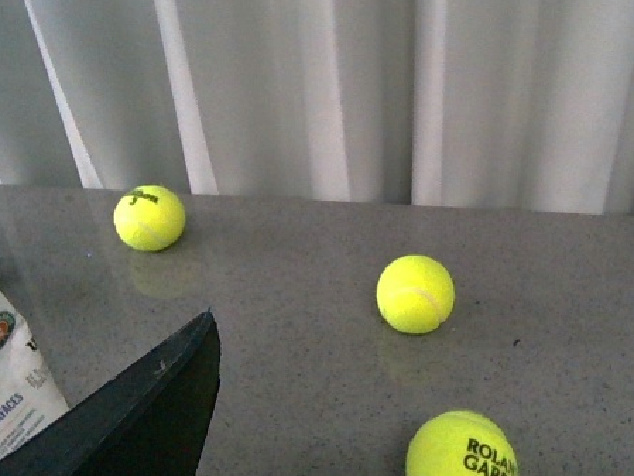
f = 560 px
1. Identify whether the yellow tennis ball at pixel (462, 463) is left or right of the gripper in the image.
Pretty sure it's right.
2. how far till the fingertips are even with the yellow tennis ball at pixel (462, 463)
It's 125 millimetres.
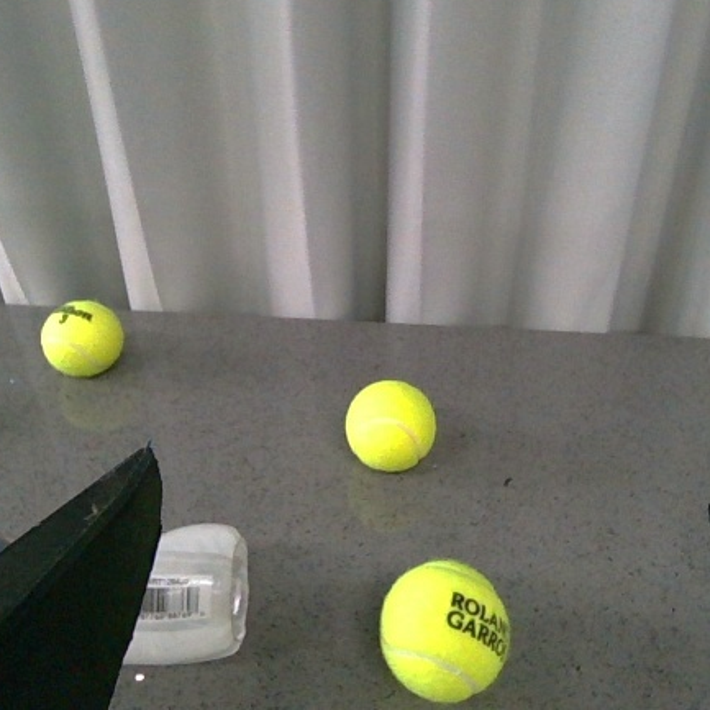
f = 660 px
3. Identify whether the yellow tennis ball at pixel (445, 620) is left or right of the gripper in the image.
Pretty sure it's right.
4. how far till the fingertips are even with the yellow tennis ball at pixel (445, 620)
It's 128 millimetres.
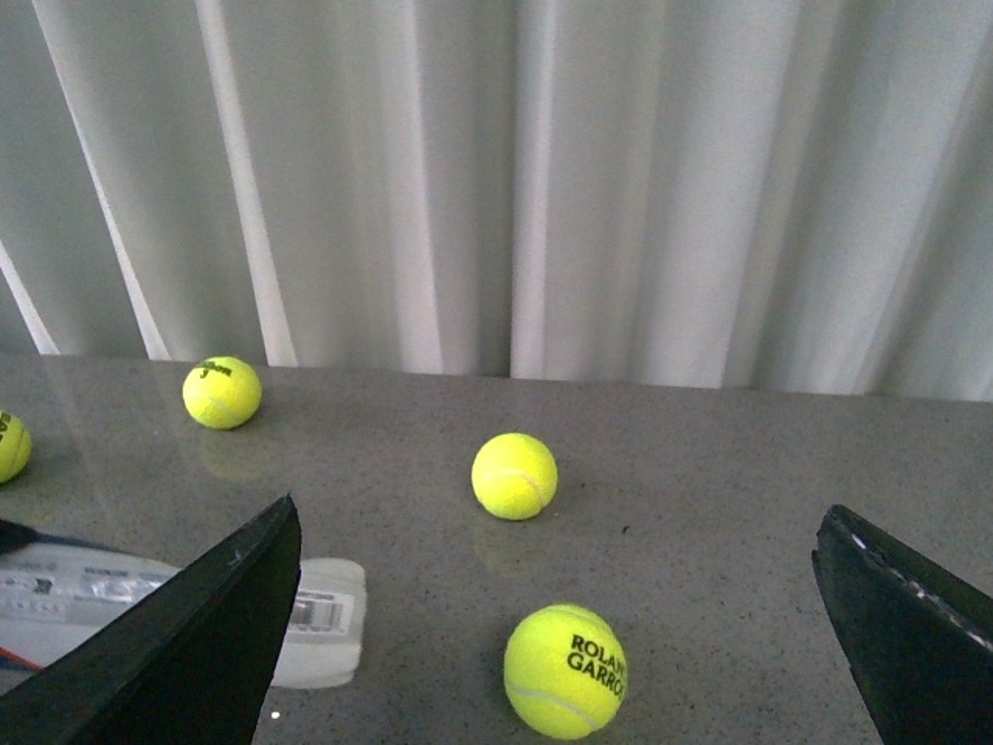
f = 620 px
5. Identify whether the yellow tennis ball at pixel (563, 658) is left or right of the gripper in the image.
Pretty sure it's right.
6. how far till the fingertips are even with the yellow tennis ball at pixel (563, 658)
It's 127 millimetres.
